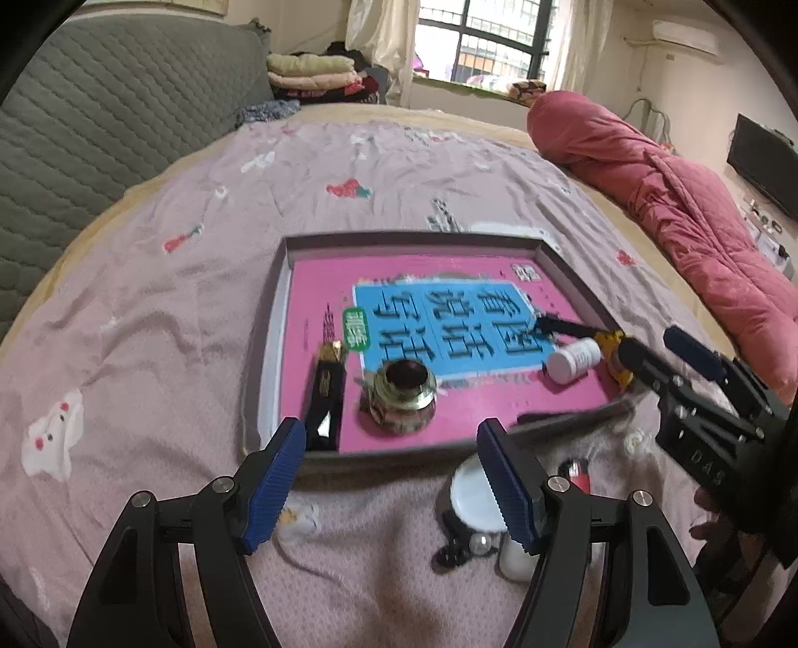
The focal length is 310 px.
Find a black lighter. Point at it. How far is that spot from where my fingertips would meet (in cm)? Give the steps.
Where the fingertips would meet: at (393, 422), depth ≈ 13.1 cm
Black lighter: at (325, 410), depth ≈ 16.7 cm
Forward = object depth − fingertip depth = 16.7 − 13.1 = 3.6 cm
Right of the fingertips ≈ -3.8 cm
Down from the fingertips ≈ 0.4 cm
Straight-line distance = √(forward² + right² + down²) = √(3.6² + (-3.8)² + 0.4²) = 5.2 cm
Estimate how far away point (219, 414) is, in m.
0.18
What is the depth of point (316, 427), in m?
0.16
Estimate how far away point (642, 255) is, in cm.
47.5
